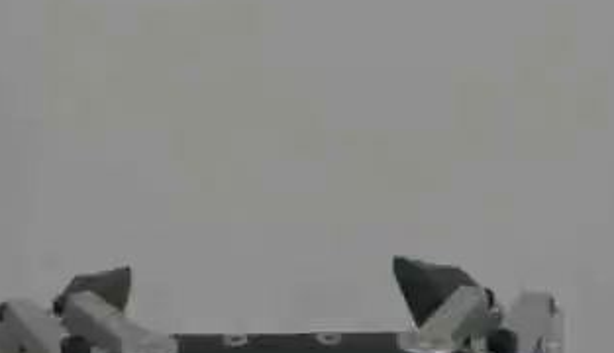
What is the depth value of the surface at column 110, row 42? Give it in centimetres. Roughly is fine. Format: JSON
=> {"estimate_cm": 64}
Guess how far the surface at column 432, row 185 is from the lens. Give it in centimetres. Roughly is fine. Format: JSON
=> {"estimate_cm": 50}
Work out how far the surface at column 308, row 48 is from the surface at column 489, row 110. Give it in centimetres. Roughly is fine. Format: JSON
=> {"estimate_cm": 16}
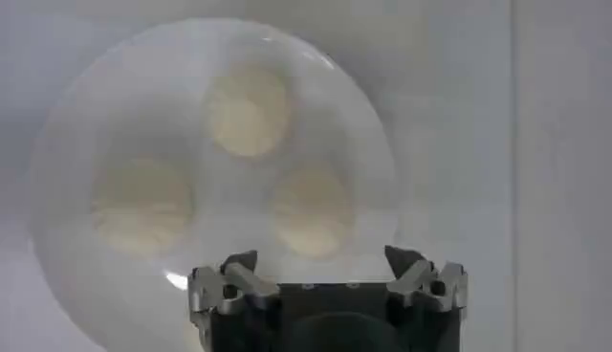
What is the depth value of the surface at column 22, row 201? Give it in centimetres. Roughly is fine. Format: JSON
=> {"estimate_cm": 26}
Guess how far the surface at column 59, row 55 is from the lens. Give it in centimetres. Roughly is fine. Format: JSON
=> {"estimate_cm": 26}
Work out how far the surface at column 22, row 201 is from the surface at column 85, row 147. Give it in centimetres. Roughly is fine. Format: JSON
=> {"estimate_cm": 7}
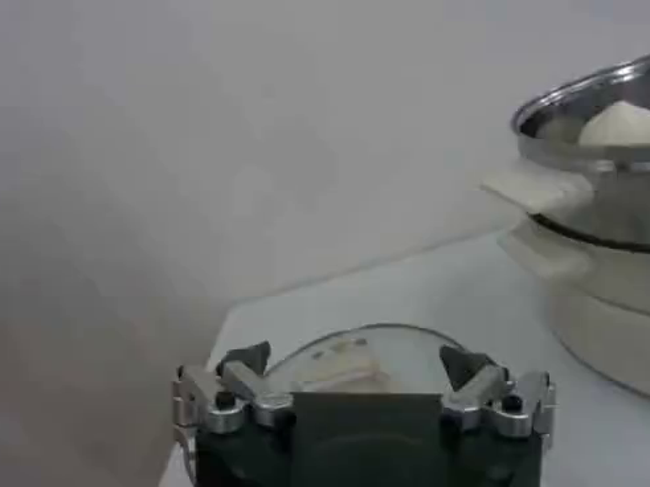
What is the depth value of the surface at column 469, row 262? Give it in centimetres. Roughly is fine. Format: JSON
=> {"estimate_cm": 62}
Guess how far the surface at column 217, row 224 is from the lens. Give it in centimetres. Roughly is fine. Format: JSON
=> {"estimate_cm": 71}
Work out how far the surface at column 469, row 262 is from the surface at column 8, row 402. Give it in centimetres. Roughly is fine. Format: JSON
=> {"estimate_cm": 95}
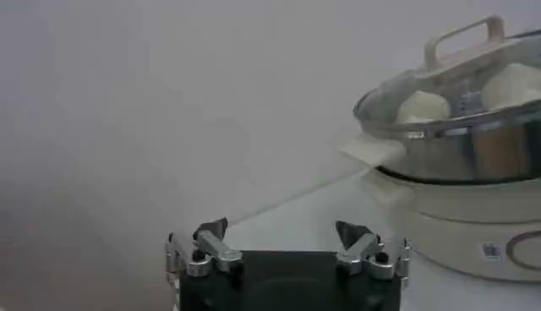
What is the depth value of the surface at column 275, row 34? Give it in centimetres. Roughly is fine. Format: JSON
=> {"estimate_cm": 59}
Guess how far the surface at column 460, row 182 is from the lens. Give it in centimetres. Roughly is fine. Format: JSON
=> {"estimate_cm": 29}
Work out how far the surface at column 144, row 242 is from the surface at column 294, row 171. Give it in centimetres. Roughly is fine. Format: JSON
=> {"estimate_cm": 45}
